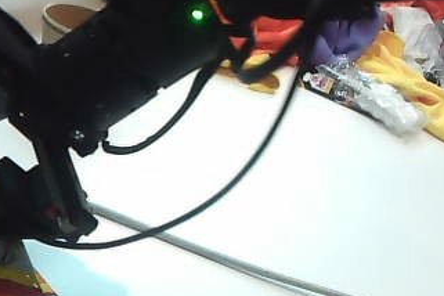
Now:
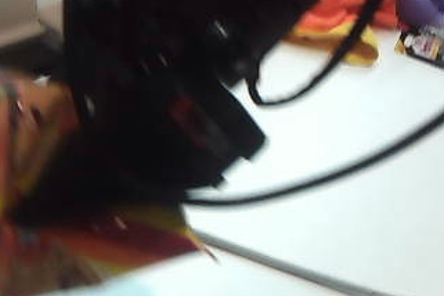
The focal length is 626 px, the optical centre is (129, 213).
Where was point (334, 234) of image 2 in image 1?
[234, 224]
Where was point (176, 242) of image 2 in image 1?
moved
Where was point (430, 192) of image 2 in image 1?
[318, 198]
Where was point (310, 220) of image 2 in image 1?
[215, 211]
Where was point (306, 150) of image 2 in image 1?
[215, 155]
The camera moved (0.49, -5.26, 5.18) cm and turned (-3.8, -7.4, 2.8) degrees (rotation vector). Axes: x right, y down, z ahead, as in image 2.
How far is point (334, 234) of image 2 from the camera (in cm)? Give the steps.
Match in image 1: (234, 224)
Lens distortion: small
With the camera's turn undone = (234, 224) rotated by (3.8, 7.4, -2.8) degrees = (319, 175)
Shift in y = 175 − 234 = -59 px
Pixels from centre = 175 − 213 = -38 px
Depth = (focal length × move down − pixels from centre × move ahead) ÷ shift = (626 × (-5.26) − (-38) × 5.18) ÷ (-59) = (-3292.76 − (-196.84)) ÷ (-59) = -3095.92 ÷ (-59) = 52.5 cm
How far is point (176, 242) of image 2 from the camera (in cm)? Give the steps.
Match in image 1: it moved, so can't triangulate
Estimated depth ≈ 24.6 cm
